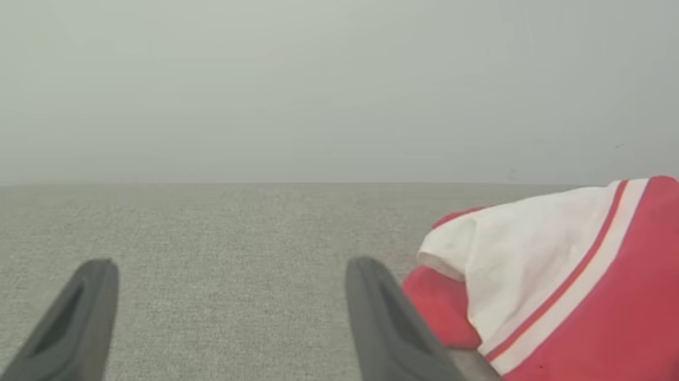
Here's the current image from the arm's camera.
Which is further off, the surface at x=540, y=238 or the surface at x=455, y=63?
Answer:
the surface at x=455, y=63
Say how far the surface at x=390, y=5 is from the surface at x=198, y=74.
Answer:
209 mm
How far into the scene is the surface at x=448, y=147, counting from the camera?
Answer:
682 mm
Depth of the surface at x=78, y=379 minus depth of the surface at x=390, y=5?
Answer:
-537 mm
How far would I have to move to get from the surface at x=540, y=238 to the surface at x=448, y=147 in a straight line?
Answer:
378 mm
